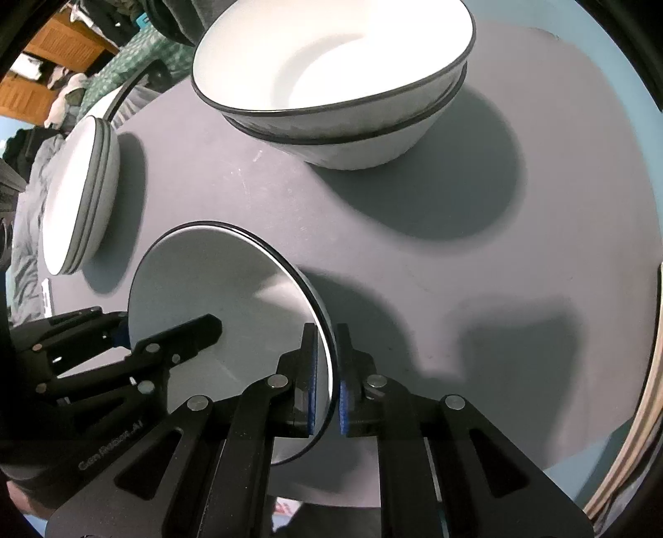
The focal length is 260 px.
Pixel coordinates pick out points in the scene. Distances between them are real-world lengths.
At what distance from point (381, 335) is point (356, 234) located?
0.194 ft

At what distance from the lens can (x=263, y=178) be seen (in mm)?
155

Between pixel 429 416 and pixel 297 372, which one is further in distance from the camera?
pixel 297 372

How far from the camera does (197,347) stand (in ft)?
0.427

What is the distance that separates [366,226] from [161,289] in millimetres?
117

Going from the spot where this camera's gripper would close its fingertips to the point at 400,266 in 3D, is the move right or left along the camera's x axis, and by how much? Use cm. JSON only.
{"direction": "right", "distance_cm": 4.2}

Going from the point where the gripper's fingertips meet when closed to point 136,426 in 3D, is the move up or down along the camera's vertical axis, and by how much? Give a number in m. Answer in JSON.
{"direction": "down", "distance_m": 0.021}

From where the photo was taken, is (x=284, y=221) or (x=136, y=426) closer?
(x=136, y=426)

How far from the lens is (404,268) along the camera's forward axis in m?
0.136

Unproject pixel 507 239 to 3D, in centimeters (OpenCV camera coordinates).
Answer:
(10.9, -1.8, 12.0)

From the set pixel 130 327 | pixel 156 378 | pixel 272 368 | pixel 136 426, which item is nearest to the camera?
pixel 136 426

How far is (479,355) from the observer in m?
0.125

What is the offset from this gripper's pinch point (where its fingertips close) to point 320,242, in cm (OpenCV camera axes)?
(-0.1, -5.2, 1.8)

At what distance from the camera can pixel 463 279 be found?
0.419ft

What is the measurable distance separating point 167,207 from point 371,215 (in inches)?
6.25

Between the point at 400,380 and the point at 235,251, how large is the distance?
117mm

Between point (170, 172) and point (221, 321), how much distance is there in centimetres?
13.4

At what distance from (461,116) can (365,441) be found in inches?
8.73

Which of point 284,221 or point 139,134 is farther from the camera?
point 139,134

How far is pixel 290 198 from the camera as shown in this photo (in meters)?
0.151

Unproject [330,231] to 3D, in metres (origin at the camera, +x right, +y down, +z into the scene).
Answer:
(0.005, -0.022, 0.145)

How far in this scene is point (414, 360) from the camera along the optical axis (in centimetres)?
13.5

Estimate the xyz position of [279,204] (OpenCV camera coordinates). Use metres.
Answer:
(-0.026, -0.040, 0.153)

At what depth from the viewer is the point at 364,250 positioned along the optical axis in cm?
14.1

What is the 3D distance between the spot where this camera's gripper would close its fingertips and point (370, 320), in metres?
0.030

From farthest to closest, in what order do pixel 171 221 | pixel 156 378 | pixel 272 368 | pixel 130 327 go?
pixel 171 221 > pixel 272 368 > pixel 130 327 > pixel 156 378

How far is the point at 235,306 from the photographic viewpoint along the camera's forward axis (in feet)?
0.487
